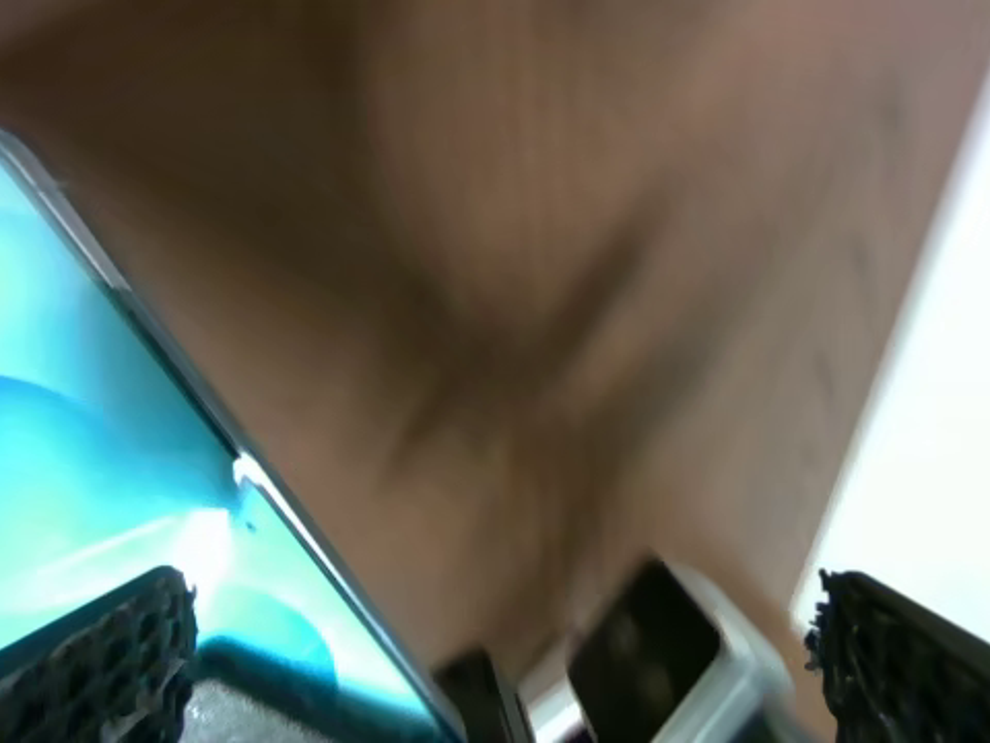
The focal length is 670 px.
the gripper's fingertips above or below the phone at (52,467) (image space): below
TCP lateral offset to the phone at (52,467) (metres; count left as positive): 0.073
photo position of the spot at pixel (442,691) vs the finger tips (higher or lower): lower
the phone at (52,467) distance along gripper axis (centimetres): 1.9
